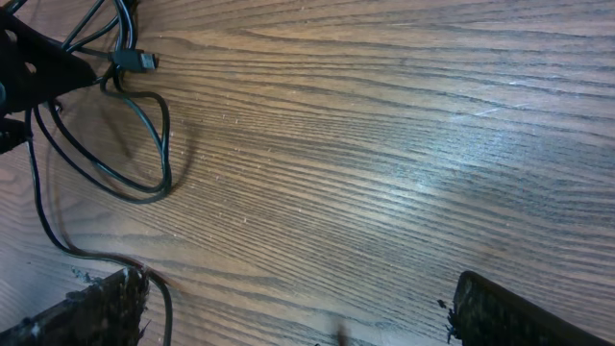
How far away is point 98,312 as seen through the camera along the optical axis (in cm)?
7.1

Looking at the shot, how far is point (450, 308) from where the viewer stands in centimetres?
15.6

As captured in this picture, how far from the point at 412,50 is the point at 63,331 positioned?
7.25 inches

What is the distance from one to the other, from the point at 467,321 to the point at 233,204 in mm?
165

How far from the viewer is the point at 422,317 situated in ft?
0.53

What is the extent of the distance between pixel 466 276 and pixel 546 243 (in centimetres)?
8.2

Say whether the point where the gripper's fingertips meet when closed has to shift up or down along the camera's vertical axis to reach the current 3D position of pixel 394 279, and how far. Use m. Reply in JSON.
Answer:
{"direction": "down", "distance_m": 0.024}

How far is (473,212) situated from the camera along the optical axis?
0.508 feet

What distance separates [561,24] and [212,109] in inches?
8.27

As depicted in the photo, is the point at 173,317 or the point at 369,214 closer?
the point at 369,214

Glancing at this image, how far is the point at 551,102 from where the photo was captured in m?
0.14

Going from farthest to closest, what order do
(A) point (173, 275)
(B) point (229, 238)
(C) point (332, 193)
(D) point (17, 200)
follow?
1. (D) point (17, 200)
2. (A) point (173, 275)
3. (B) point (229, 238)
4. (C) point (332, 193)

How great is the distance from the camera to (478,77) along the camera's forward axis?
158 millimetres

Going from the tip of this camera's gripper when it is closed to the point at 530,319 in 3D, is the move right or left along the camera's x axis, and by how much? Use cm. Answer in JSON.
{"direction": "right", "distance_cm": 4.8}

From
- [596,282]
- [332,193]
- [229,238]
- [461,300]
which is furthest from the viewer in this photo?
[229,238]

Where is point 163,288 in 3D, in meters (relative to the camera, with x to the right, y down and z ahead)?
(-0.110, 0.092, 0.243)

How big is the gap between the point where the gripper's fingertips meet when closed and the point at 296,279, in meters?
0.10

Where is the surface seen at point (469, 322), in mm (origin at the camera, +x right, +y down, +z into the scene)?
(46, 43, 87)

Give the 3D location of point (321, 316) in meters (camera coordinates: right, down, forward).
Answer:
(0.010, 0.087, 0.186)

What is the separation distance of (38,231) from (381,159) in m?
0.37

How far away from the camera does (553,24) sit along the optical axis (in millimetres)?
145

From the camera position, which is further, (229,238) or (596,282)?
(229,238)

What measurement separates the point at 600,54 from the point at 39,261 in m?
0.47

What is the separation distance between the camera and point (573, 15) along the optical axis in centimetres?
14.2

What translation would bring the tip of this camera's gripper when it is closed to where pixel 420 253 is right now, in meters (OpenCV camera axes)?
(0.061, 0.008, 0.069)

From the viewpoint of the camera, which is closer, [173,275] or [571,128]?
[571,128]

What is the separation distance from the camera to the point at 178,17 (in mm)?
257
